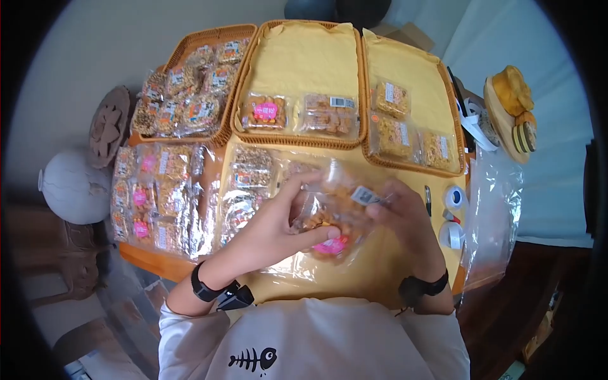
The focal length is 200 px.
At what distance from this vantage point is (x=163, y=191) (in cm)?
31.1

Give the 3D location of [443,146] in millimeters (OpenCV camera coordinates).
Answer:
(277, -83, 302)

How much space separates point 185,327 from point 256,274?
170mm

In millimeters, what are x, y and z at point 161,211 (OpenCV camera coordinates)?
(-275, 44, 307)

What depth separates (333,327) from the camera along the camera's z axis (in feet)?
0.73

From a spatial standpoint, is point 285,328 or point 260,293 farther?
point 260,293

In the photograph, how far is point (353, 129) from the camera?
32.9 cm

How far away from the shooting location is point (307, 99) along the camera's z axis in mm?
322

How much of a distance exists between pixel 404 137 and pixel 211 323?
0.47 meters

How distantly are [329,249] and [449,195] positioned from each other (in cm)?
30.2

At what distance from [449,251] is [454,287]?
11.1 cm

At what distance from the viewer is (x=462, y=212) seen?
0.33 metres

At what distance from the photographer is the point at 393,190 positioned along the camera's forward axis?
0.823 ft

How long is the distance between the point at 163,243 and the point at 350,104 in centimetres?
43.1

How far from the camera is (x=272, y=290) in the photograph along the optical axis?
32.9 centimetres

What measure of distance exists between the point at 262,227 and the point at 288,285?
179 millimetres

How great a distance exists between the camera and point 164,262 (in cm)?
35.7

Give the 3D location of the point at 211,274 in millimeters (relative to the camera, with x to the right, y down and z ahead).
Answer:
(-122, 115, 222)

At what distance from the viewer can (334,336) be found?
206 millimetres

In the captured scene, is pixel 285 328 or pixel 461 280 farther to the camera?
pixel 461 280
